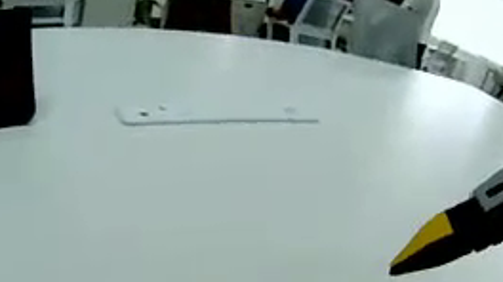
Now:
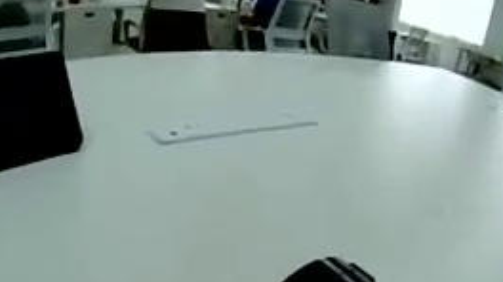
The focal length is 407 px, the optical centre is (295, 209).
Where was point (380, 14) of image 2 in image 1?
[410, 24]
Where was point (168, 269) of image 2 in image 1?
out of view
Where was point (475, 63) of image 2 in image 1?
[501, 85]
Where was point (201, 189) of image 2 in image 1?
[148, 185]
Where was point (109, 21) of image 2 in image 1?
out of view
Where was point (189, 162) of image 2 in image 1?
[147, 151]
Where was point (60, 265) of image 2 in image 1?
out of view
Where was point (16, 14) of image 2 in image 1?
out of view
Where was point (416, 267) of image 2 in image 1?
out of view
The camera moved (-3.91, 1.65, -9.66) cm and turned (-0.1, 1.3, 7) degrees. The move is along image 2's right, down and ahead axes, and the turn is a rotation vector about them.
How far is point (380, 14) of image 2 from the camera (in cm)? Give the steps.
In image 1: (410, 24)
Lens distortion: too large to triangulate
Depth: about 185.8 cm
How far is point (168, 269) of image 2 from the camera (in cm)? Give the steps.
In image 1: out of view, so can't triangulate
Depth: about 33.0 cm
